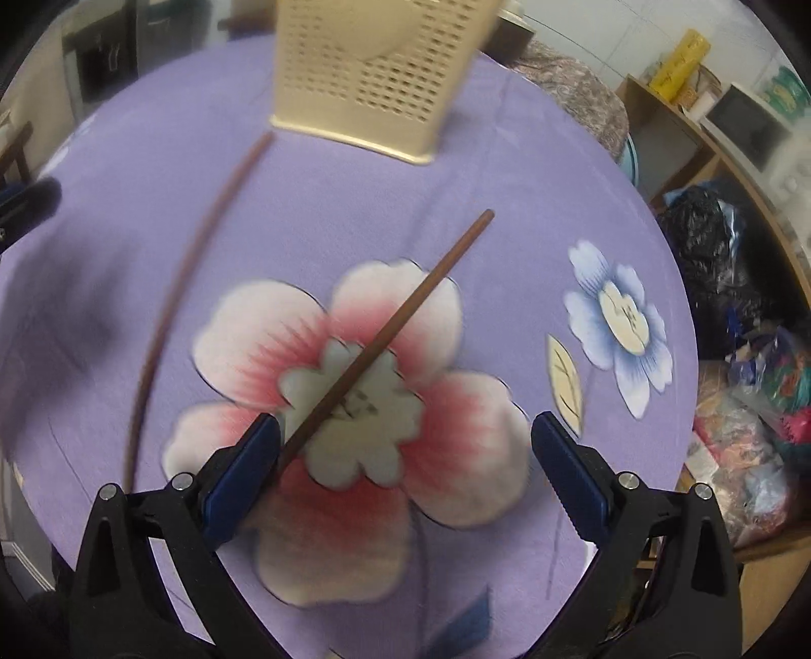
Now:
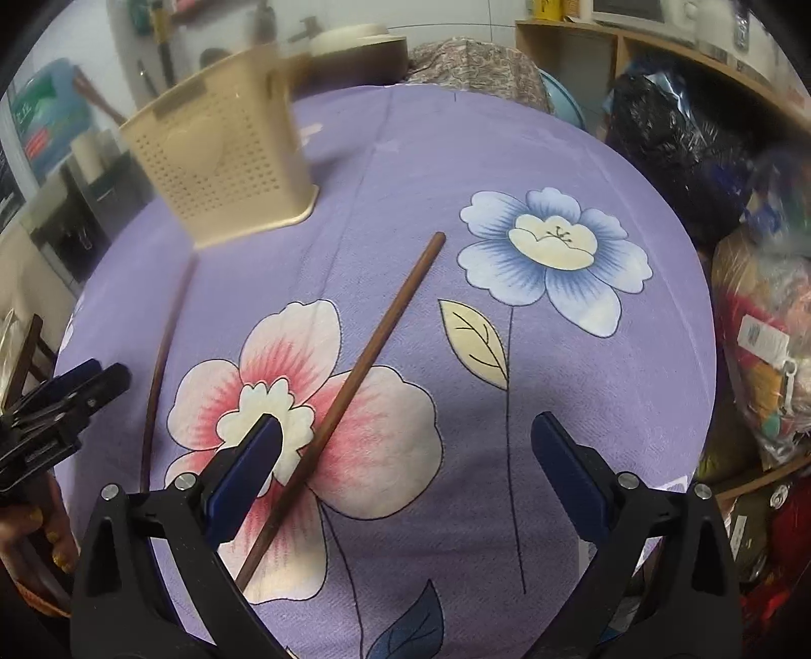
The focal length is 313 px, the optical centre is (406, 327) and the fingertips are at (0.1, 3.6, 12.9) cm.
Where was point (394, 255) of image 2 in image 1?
[515, 263]
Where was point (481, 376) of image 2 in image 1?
[565, 419]
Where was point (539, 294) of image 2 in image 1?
[610, 364]
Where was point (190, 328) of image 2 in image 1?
[251, 224]
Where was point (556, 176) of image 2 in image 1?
[635, 256]
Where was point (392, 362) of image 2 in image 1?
[505, 377]
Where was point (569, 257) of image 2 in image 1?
[631, 340]
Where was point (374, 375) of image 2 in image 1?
[488, 385]
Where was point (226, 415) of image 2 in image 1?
[296, 369]
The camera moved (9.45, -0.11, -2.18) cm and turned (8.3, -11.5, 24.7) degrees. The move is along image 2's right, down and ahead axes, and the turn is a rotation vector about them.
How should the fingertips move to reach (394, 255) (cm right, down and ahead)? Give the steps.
In image 1: (515, 263)
Lens distortion: small
With the camera's turn undone = (515, 263) rotated by (-8.3, 11.5, -24.7) degrees = (555, 249)
Parallax in x = 555 - 394 = 161 px
Pixels from centre = 555 - 406 = 149 px
Depth = (focal length * move right - pixels from centre * move ahead) / parallax = (313 * 9.45 - 149 * (-2.18)) / 161 = (2957.85 - (-324.82)) / 161 = 3282.67 / 161 = 20.4 cm
Right of the camera = (x - centre x) * depth / focal length = (394 - 406) * 20.4 / 313 = -0.8 cm
Down from the camera = (y - centre y) * depth / focal length = (255 - 327) * 20.4 / 313 = -4.7 cm
Offset = (right, down, depth) - fingertips = (-0.8, -4.7, 20.4) - (0.1, 3.6, 12.9) = (-0.9, -8.3, 7.5) cm
Would closing now pinch that exact spot? no
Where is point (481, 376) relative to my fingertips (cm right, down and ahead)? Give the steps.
In image 1: (565, 419)
Lens distortion: too large to triangulate
Depth ≈ 14.3 cm
Right of the camera ≈ 3.6 cm
Down from the camera ≈ 2.3 cm
Offset = (right, down, depth) - fingertips = (3.6, 2.3, 14.3) - (0.1, 3.6, 12.9) = (3.5, -1.3, 1.4) cm
Would closing now pinch that exact spot? no
